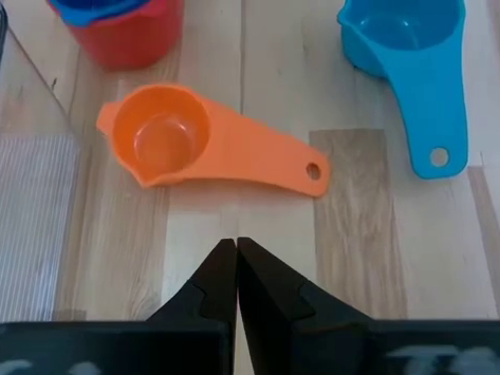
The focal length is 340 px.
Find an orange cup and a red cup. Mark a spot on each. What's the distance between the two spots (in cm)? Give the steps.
Orange cup: pixel (180, 137), depth ≈ 21.7 cm
Red cup: pixel (128, 40), depth ≈ 20.7 cm
Gap in the image plane ≈ 6.5 cm
Depth gap = 21.7 − 20.7 = 1.0 cm
Distance = √(gap in the image plane² + depth gap²) = √(6.5² + 1.0²) = 6.6 cm
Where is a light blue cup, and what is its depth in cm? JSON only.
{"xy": [401, 33], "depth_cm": 22.1}
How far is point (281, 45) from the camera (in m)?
0.237
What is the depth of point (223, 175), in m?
0.185
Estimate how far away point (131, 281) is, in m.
0.198
